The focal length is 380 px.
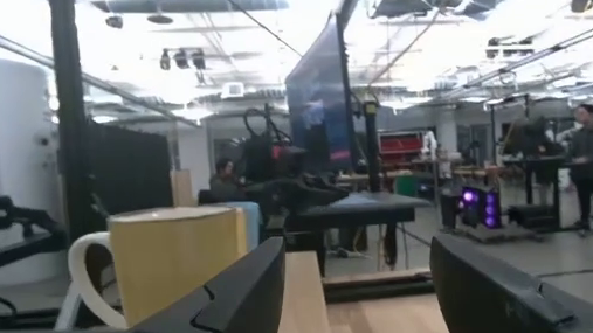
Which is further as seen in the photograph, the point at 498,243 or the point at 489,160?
the point at 489,160

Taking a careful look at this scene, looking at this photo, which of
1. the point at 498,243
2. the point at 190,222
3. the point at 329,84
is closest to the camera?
the point at 190,222

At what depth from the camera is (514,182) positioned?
4.676 m

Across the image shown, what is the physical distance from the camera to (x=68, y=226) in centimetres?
75.7

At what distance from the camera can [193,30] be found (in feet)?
15.747

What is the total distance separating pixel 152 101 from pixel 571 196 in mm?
5582

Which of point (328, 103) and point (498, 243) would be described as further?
point (498, 243)

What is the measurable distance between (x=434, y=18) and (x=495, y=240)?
2766 millimetres

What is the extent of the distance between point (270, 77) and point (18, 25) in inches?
105.80

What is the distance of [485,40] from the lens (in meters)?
4.928

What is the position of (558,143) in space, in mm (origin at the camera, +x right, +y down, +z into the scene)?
(3109, -281, 4292)

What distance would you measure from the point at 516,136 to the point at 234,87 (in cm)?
367.8

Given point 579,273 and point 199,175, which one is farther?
point 199,175

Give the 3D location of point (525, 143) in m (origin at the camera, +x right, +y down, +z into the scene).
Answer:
(2.828, -0.291, 4.498)

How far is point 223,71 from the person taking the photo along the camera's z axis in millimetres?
5110

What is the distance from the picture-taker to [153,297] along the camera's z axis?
0.274 m

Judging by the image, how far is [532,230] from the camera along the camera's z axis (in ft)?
14.041

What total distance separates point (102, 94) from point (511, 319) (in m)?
5.629

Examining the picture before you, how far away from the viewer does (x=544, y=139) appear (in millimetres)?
4373

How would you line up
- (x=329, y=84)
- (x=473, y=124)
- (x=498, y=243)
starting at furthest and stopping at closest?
(x=473, y=124)
(x=498, y=243)
(x=329, y=84)

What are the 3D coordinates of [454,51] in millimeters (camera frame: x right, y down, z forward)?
(2137, -1548, 5052)

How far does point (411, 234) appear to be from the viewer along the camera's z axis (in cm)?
494.4

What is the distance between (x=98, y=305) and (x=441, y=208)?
18.095 ft
